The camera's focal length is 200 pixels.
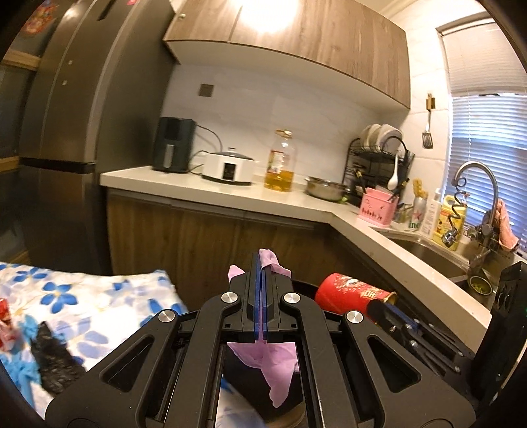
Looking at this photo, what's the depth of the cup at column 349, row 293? 18 centimetres
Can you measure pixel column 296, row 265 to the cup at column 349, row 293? 69 centimetres
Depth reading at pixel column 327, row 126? 125 centimetres
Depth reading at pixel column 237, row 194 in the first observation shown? 73 centimetres
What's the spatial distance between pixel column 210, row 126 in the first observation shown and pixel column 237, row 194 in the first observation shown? 68 centimetres
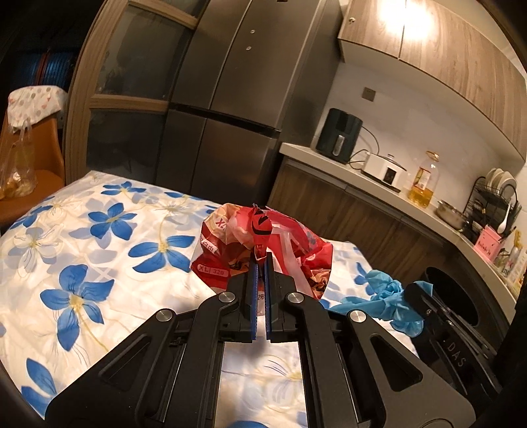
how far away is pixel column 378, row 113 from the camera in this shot 108 centimetres
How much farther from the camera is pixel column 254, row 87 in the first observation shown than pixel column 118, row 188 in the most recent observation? 77 centimetres
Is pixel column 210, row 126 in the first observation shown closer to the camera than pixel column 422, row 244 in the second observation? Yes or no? No
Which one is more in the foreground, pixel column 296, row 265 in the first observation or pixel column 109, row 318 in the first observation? Pixel column 109, row 318 in the first observation
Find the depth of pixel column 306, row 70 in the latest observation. 71 centimetres
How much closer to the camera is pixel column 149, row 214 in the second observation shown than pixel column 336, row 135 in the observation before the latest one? 94 centimetres
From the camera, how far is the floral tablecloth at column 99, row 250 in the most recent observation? 20 centimetres
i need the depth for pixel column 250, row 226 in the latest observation 12 centimetres
